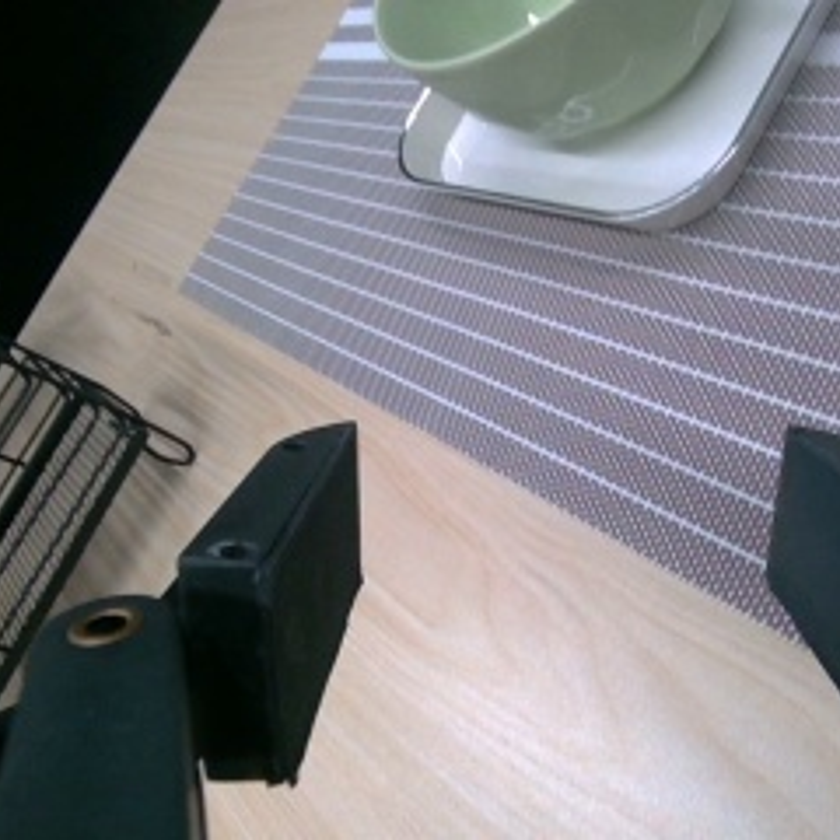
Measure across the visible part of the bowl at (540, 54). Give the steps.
Physical span ≈ 8.5 cm
Edge pixels: (411, 71), (691, 71)
Apparent span = 691 - 411 = 280 px
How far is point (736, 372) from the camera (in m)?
0.202
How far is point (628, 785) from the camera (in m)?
0.178
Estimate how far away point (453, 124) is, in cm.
31.0
